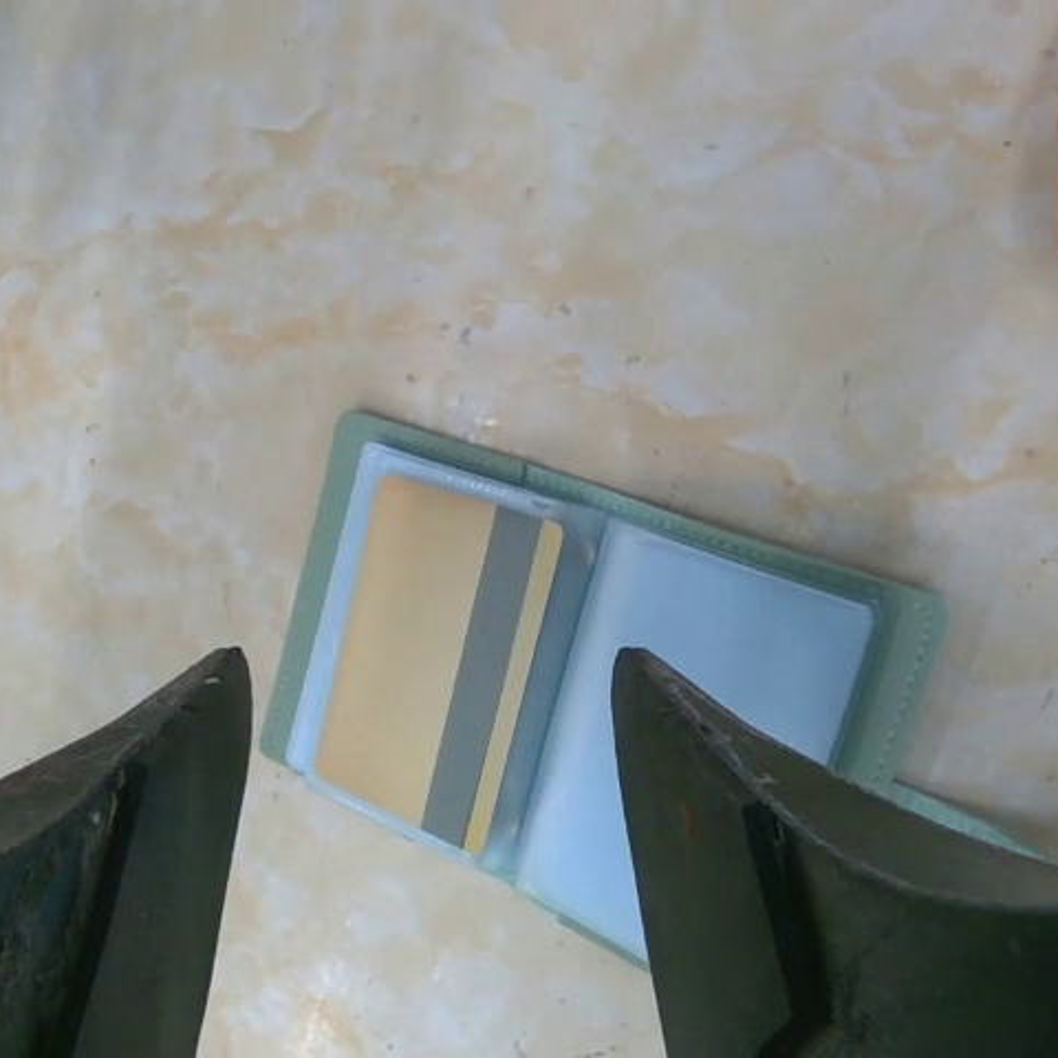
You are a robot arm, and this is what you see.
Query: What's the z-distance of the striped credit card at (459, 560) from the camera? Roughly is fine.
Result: 9 inches
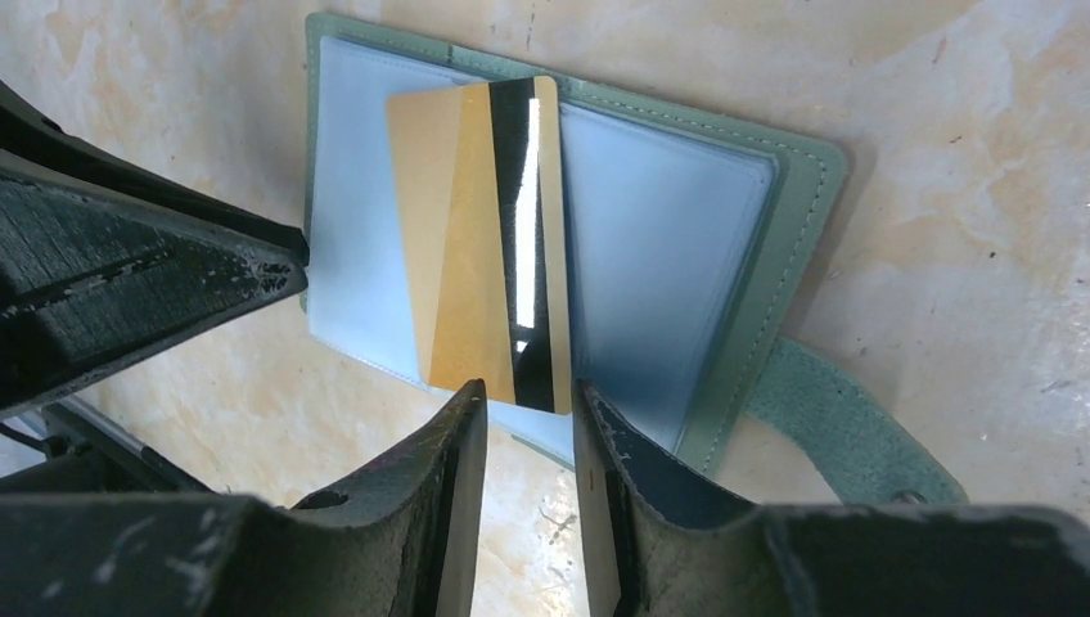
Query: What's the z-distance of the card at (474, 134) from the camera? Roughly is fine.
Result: 5 inches
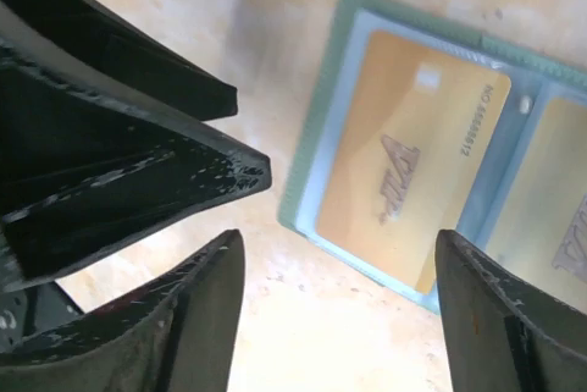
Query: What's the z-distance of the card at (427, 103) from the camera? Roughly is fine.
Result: 7 inches
